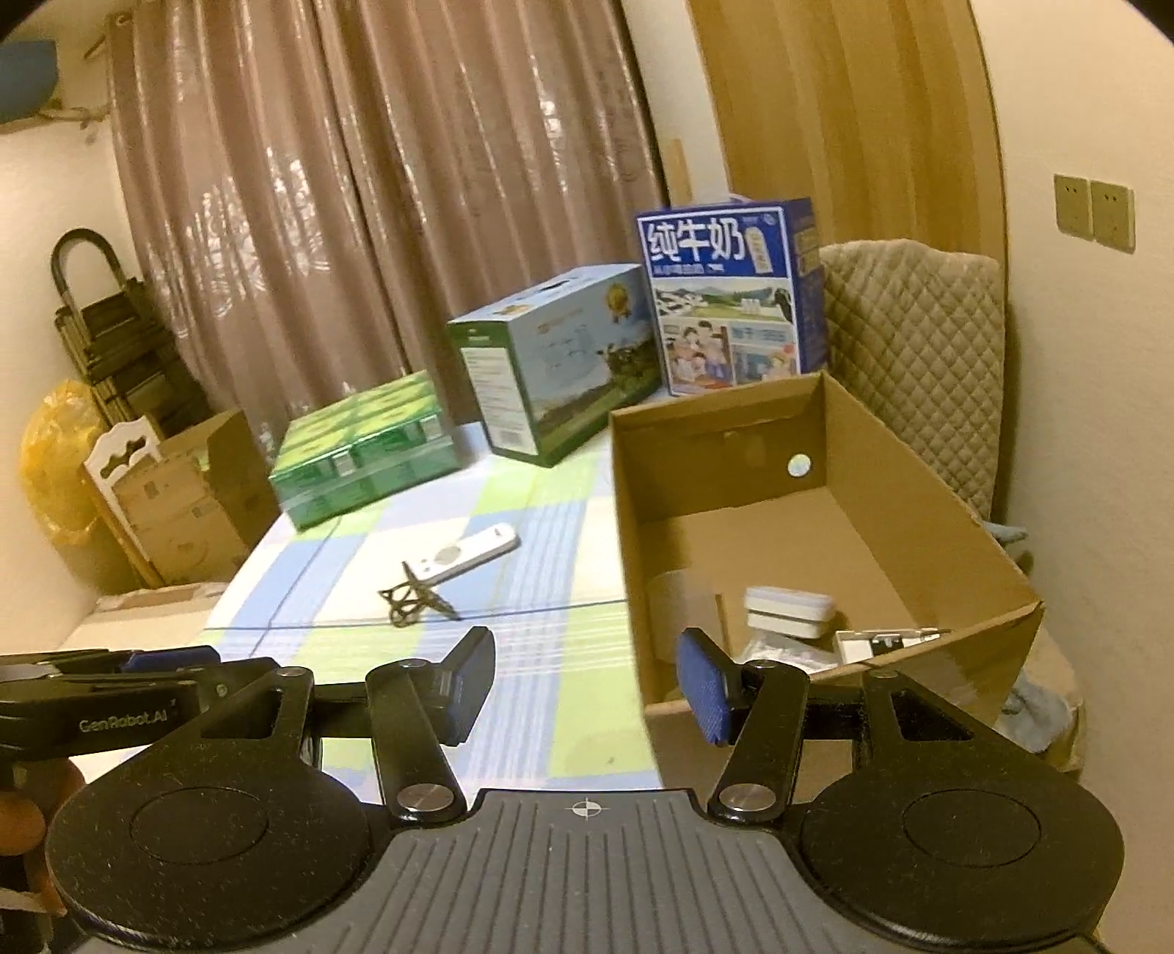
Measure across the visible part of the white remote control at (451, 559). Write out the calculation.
Physical size ≈ 11.7 cm
Edges: (415, 575), (516, 532)
Size in the image = √((516 - 415)² + (575 - 532)²) = 110 px
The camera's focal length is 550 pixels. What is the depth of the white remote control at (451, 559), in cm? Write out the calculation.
Depth = focal length × physical size / size in the image = 550 × 11.7 / 110 = 58.5 cm
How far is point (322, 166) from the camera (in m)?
1.309
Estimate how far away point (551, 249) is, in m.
1.473
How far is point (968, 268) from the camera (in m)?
0.636
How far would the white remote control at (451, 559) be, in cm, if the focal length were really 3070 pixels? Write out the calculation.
Depth = focal length × physical size / size in the image = 3070 × 11.7 / 110 = 326.5 cm
